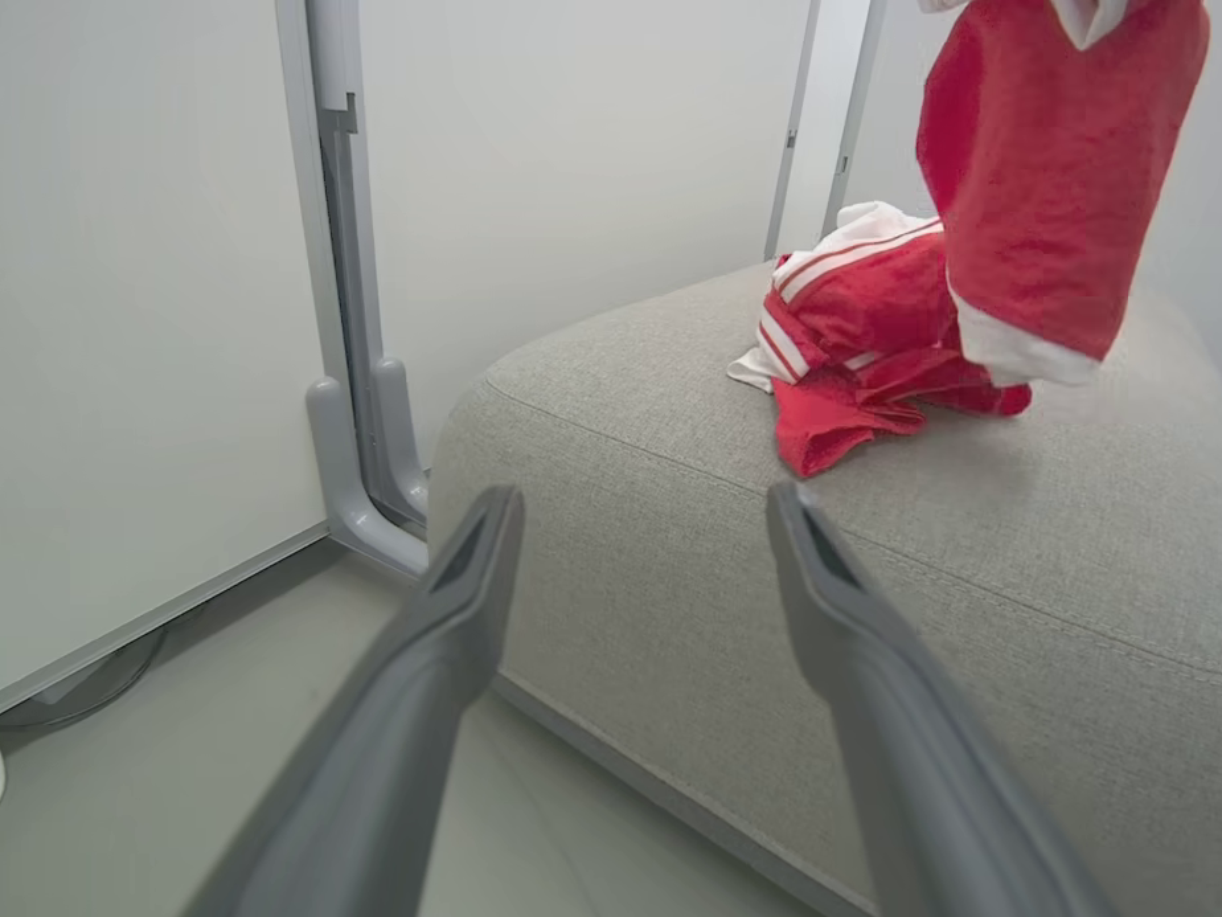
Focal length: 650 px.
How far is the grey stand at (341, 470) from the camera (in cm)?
67.1
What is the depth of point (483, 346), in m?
0.84
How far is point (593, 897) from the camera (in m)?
0.48
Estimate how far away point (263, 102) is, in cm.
51.7
